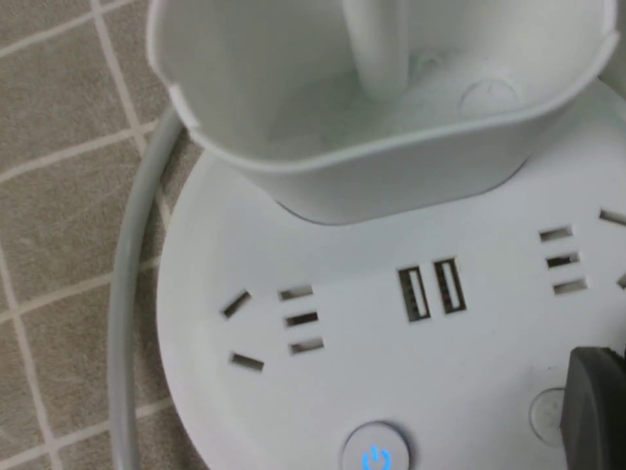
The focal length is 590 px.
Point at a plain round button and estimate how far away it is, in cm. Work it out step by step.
Position in the image: (544, 412)
Edge pixels: (544, 443), (547, 389)
Size in the image = √((547 − 544)² + (443 − 389)²) = 54 px
Actual size ≈ 1.1 cm
Depth = focal length × actual size / size in the image = 590 × 1.1 / 54 = 12.0 cm
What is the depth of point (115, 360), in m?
0.159
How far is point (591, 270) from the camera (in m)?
0.132
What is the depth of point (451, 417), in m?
0.129
